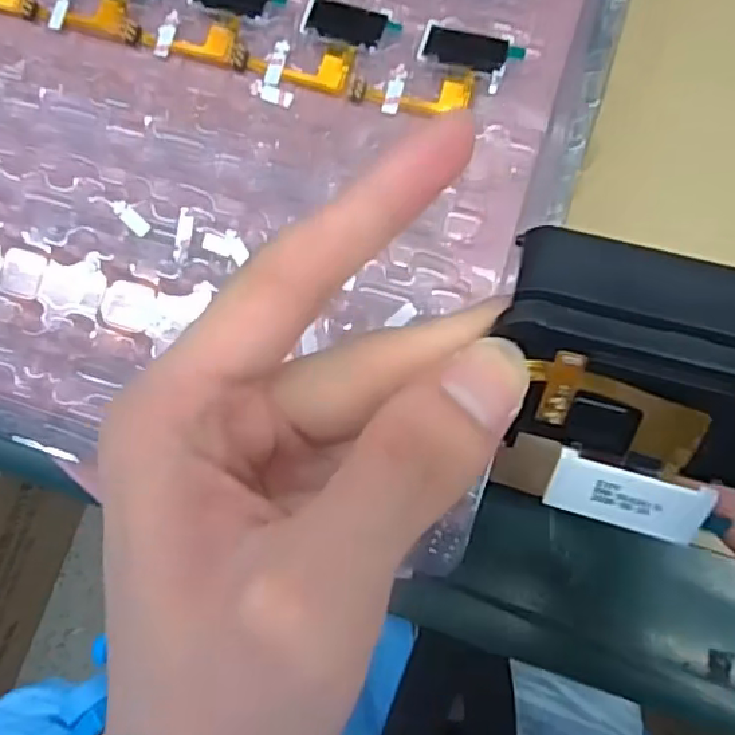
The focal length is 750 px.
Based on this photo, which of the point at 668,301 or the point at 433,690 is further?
the point at 433,690

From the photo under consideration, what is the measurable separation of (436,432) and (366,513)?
0.77 inches

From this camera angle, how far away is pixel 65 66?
292mm

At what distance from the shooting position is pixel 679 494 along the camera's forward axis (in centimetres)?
15.6

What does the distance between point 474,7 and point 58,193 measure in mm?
172

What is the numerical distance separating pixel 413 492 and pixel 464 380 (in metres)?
0.026

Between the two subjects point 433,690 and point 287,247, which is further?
point 433,690

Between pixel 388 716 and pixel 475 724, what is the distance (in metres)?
0.051

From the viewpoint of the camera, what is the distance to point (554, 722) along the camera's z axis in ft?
1.488

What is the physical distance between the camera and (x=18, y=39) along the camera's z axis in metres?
0.294

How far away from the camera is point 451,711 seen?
43.0 cm

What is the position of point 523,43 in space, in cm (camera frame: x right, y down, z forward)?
(5.5, -11.7, 27.5)

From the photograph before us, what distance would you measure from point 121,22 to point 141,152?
5.2 cm

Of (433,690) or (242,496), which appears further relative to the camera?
(433,690)

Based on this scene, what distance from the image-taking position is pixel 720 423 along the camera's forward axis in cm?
14.5

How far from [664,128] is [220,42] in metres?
0.185

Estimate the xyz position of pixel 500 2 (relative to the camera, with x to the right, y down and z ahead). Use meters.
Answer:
(0.048, -0.133, 0.279)

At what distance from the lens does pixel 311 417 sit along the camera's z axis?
6.32 inches

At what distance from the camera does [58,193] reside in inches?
11.21

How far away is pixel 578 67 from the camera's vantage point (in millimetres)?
270

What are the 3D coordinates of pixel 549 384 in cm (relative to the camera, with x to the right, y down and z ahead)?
(3.6, 0.4, 15.3)
